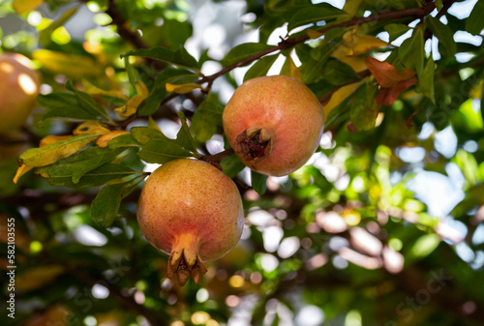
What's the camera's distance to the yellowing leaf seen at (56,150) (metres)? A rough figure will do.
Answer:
0.59
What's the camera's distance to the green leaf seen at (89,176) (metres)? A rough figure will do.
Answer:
0.59
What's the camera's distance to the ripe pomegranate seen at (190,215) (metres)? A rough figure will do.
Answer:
0.54
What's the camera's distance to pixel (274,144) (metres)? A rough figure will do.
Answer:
0.56
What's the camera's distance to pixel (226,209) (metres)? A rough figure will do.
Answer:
0.55
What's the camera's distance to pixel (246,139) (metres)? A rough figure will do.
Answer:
0.55
